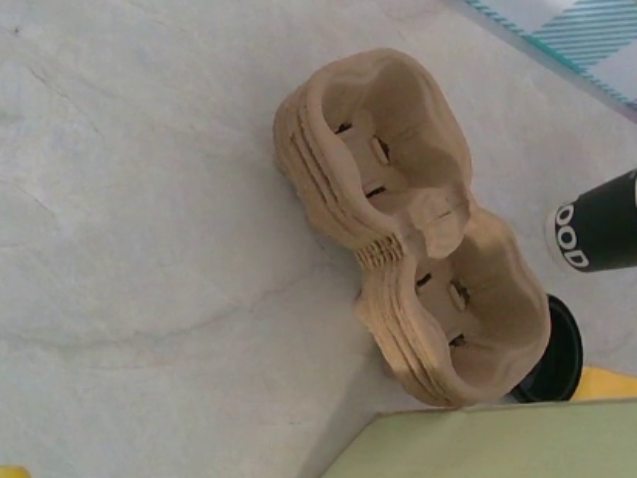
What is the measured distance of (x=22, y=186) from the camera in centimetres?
31.5

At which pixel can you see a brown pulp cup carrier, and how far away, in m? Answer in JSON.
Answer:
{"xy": [416, 231], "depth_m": 0.342}

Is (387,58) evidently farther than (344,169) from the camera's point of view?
Yes

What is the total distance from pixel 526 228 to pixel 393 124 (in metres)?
0.20

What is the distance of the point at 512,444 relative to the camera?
0.886 feet

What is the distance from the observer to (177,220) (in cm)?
35.4

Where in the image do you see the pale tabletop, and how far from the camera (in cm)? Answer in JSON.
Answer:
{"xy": [37, 177], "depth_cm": 32.1}

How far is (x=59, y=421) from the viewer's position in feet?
0.97

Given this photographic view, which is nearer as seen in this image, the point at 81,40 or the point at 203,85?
the point at 81,40

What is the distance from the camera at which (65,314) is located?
0.31 m

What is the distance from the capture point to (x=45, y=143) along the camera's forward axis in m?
0.33

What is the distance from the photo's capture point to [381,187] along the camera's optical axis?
15.23 inches

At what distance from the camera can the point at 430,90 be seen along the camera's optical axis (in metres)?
0.38

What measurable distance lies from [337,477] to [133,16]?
0.30m

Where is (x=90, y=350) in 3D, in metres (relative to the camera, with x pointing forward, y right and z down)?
(0.311, -0.116, 0.057)

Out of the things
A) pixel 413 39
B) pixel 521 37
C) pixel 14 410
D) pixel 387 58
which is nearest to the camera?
pixel 14 410

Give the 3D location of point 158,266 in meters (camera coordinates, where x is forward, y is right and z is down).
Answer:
(0.341, -0.089, 0.016)

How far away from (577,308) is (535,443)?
302mm

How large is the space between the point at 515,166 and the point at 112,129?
34.5cm
